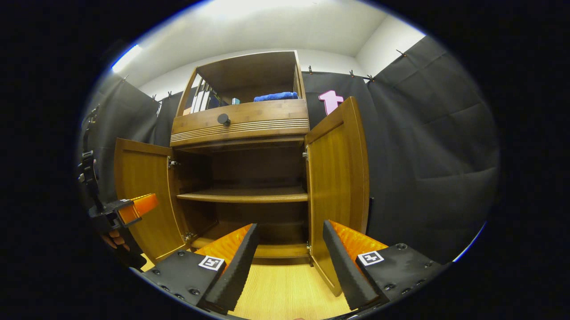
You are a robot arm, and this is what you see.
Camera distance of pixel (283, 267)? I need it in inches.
20.6 inches
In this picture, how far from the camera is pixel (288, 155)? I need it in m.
0.870 metres
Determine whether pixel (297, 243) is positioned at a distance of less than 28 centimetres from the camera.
no
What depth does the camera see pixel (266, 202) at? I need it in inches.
19.1 inches
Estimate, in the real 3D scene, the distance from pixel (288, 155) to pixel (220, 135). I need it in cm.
46.6 centimetres
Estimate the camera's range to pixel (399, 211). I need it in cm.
76.9 centimetres
